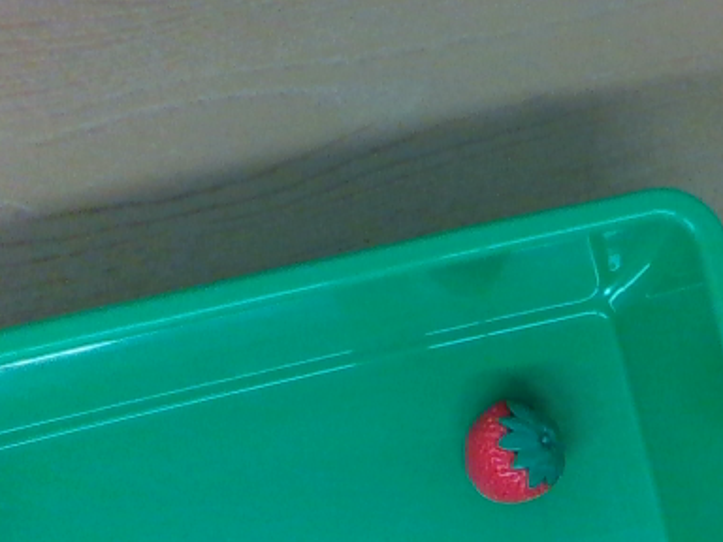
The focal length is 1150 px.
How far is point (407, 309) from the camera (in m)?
0.49
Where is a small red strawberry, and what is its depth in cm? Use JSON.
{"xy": [513, 446], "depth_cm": 49.5}
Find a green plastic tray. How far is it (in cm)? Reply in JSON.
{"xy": [194, 522], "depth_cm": 52.9}
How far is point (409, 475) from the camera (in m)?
0.53
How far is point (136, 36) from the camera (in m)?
0.55
